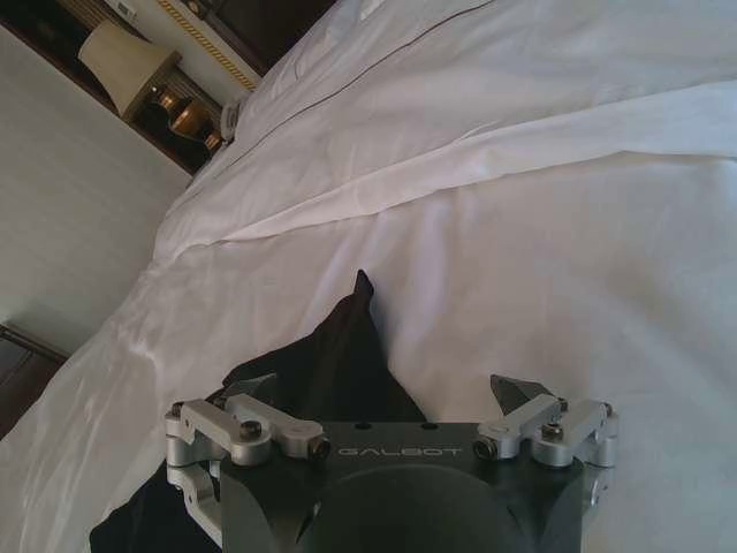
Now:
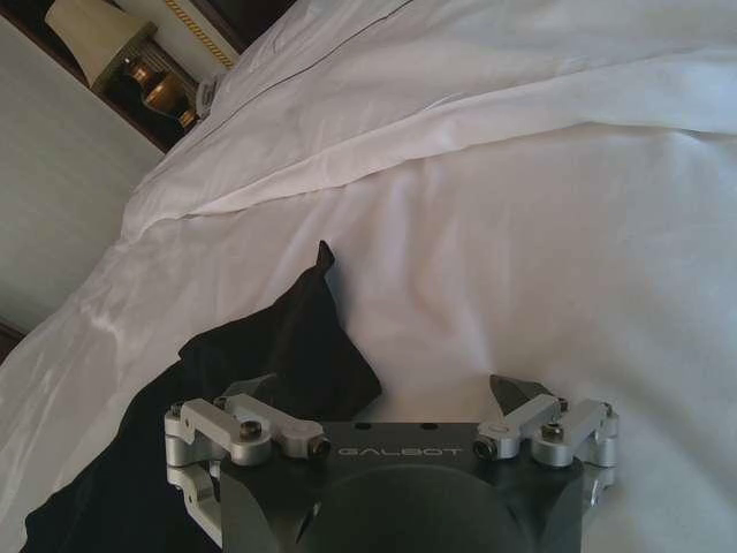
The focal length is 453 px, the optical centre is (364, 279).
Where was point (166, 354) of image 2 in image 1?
[207, 384]
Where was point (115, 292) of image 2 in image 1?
[152, 318]
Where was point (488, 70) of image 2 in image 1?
[521, 99]
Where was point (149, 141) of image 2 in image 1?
[177, 165]
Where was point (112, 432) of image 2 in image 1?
[157, 460]
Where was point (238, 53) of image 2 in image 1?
[260, 76]
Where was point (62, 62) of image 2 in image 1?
[95, 95]
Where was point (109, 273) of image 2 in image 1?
[144, 298]
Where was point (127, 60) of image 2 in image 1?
[154, 89]
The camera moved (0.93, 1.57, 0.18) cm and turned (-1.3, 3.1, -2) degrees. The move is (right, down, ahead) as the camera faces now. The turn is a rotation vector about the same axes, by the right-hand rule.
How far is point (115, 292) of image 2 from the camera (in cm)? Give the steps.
Same point in image 1: (152, 318)
Lens distortion: small
With the camera's turn undone = (152, 318) rotated by (1.3, -3.1, 2) degrees = (121, 301)
Shift in y = 301 − 292 = 9 px, too small to triangulate
Depth by eye ≈ 81.2 cm
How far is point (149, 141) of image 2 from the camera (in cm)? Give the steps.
Same point in image 1: (177, 165)
Lens distortion: small
With the camera's turn undone = (177, 165) rotated by (1.3, -3.1, 2) degrees = (151, 144)
Shift in y = 144 − 141 = 3 px, too small to triangulate
Depth by eye ≈ 332.2 cm
